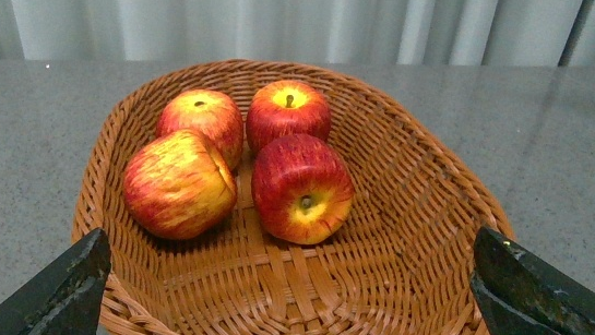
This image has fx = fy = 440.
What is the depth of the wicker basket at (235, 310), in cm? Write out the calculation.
Physical span ≈ 23.1 cm
Edges: (73, 228), (510, 228)
Span in the image = 510 − 73 = 437 px
Distance = focal length × physical span ÷ span in the image = 440 × 23.1 ÷ 437 = 23.3 cm
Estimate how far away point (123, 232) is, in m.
0.258
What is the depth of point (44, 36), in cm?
61.8
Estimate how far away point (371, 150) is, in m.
0.354
